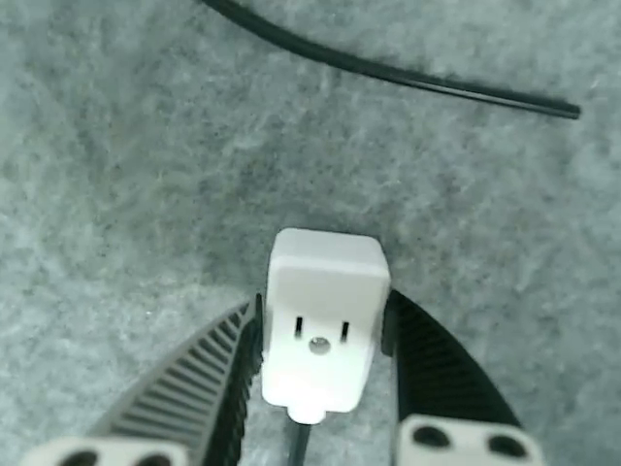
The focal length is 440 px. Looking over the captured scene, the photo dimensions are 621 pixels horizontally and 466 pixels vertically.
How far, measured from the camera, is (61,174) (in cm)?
12.4

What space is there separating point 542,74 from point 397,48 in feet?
0.122

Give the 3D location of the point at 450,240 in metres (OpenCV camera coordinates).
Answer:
(0.041, 0.002, 0.126)

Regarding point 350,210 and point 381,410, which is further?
point 381,410

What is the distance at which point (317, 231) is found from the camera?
0.413 ft

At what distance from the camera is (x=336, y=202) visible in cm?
12.3

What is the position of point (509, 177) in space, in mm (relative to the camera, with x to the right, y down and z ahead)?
(55, -15, 119)

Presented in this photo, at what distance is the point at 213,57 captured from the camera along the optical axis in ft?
0.367

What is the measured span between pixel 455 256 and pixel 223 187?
0.228ft

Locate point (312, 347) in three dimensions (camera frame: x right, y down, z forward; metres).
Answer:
(0.001, 0.030, 0.115)

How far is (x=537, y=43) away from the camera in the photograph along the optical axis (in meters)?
0.108

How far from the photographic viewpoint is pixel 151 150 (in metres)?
0.120

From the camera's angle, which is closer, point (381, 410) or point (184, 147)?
point (184, 147)

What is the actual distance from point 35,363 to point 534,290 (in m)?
0.160

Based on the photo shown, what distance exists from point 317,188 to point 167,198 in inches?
1.69

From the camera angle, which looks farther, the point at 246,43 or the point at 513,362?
the point at 513,362

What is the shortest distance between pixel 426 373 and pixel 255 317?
4.4 cm

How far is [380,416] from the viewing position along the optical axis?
147 millimetres

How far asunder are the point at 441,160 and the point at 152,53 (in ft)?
0.264

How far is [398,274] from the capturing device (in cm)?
13.0

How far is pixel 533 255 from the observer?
0.126 m
